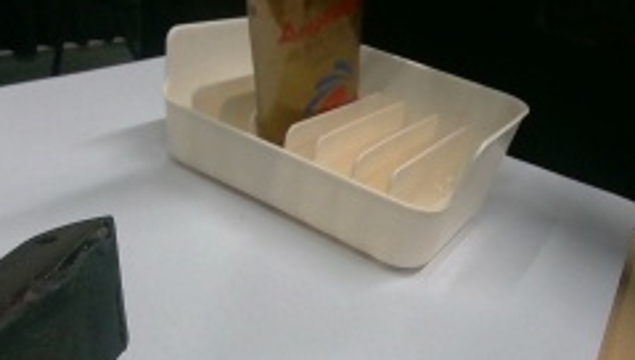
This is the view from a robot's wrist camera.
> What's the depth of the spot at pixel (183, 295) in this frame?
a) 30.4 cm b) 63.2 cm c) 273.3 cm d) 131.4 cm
a) 30.4 cm
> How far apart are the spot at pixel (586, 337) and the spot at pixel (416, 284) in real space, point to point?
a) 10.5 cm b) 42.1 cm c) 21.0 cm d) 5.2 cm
a) 10.5 cm
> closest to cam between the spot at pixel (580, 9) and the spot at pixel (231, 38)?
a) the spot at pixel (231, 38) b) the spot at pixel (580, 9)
b) the spot at pixel (580, 9)
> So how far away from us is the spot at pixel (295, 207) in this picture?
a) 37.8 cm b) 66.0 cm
a) 37.8 cm
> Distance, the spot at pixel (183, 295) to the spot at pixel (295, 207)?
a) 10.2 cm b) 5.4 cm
a) 10.2 cm
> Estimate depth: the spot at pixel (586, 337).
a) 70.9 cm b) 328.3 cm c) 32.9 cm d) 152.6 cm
c) 32.9 cm
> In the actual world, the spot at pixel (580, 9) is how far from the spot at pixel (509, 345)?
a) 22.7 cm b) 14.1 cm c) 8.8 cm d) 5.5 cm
a) 22.7 cm
